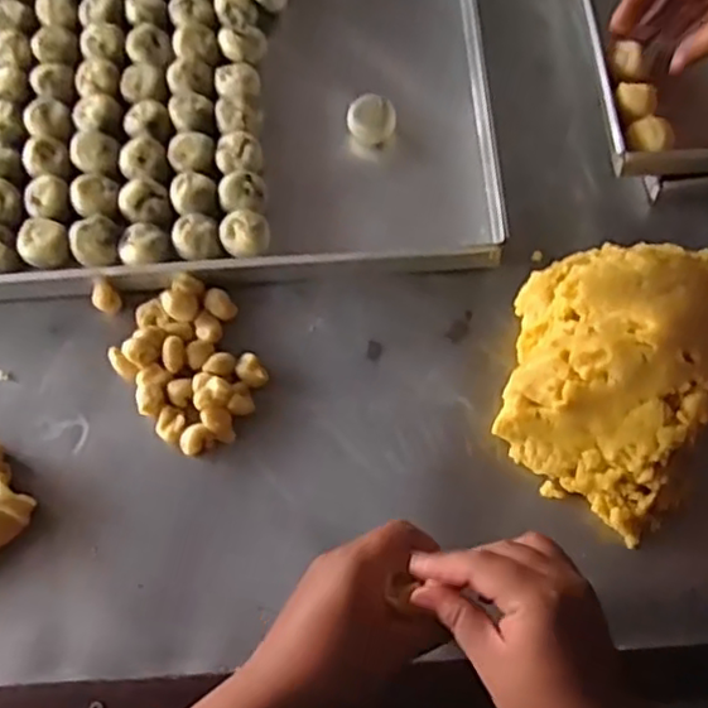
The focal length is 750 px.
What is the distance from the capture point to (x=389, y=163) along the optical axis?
0.700 meters

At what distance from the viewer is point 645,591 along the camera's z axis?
505mm

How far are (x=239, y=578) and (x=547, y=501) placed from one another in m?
0.231

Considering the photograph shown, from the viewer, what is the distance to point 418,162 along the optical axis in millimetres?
700

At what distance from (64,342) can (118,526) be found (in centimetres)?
16.4

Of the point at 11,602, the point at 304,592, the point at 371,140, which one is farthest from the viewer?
the point at 371,140

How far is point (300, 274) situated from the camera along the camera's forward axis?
63.3 cm

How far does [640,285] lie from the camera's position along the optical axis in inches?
20.71

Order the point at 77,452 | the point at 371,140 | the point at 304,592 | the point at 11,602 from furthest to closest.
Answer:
the point at 371,140 → the point at 77,452 → the point at 11,602 → the point at 304,592

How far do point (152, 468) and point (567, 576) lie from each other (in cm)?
32.0

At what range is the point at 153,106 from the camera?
71.1cm

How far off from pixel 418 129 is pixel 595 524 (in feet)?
1.273

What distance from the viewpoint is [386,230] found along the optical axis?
66.5 centimetres

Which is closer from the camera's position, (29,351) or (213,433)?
(213,433)

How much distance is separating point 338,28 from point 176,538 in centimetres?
49.8

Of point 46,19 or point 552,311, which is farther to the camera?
point 46,19

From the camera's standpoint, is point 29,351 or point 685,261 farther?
point 29,351

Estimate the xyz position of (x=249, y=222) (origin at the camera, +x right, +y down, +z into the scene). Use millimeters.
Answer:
(-79, -95, 644)

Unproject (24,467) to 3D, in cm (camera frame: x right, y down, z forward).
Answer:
(-24.0, 8.9, 57.4)

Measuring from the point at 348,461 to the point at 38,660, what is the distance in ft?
0.830

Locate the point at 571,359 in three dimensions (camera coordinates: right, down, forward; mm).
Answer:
(149, 6, 511)

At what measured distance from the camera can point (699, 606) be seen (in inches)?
18.80

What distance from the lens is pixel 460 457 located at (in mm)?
556
